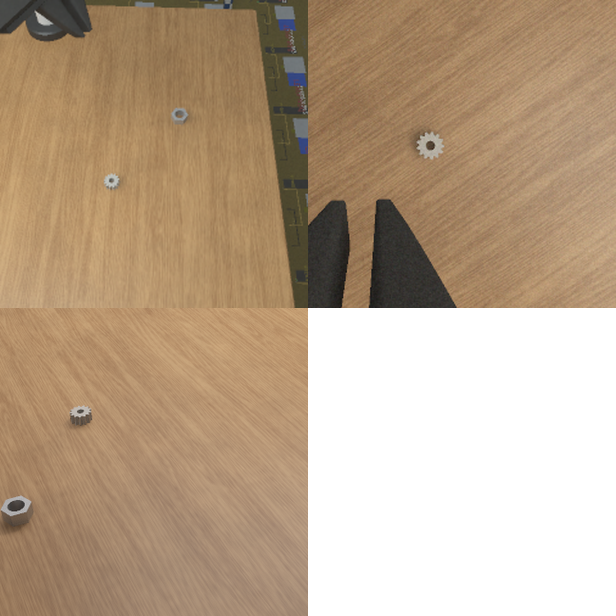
Quick check: how far is the gear near [425, 149] from the spot at [495, 264]? -> Around 12.2 centimeters
How far does the camera sit from the gear near [425, 149]? -> Around 39.7 centimeters
Would the spot at [456, 55] be more than 17 centimeters from the camera in this shot? -> Yes
Estimate the camera's range to the spot at [593, 174]. -> Around 41.5 centimeters
depth of the spot at [473, 46] -> Around 40.4 centimeters
Estimate the camera's range to the spot at [317, 120]. -> Around 40.4 centimeters
